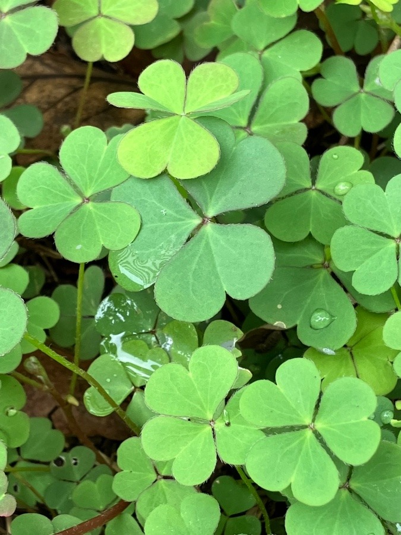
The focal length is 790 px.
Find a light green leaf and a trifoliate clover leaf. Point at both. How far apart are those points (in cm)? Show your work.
Light green leaf: at (192, 384), depth ≈ 12.3 cm
Trifoliate clover leaf: at (211, 239), depth ≈ 12.7 cm
Gap across the image ≈ 2.3 cm
Depth gap = 12.7 − 12.3 = 0.4 cm
Straight-line distance = √(gap across the image² + depth gap²) = √(2.3² + 0.4²) = 2.3 cm
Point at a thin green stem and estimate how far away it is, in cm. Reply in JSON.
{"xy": [78, 325], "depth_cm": 14.6}
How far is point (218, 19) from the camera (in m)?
0.168
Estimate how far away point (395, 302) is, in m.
0.133
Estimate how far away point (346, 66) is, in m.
0.158
